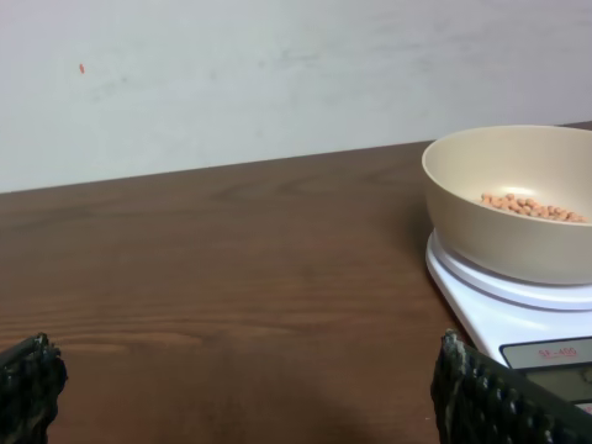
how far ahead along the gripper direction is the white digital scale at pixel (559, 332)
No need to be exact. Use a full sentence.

Looking down the gripper's axis, the fingertips are behind the white digital scale at pixel (559, 332) by 0.13 m.

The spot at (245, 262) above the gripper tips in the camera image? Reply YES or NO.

YES.

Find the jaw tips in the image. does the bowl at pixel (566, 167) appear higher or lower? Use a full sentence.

The bowl at pixel (566, 167) is higher in the image.

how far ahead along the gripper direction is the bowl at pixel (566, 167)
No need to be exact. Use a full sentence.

Looking down the gripper's axis, the fingertips are behind the bowl at pixel (566, 167) by 0.25 m.

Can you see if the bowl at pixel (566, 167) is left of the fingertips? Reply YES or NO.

NO

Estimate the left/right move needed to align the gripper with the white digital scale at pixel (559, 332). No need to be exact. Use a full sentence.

Taken left-right from the claw, the white digital scale at pixel (559, 332) is located 0.20 m to the right.

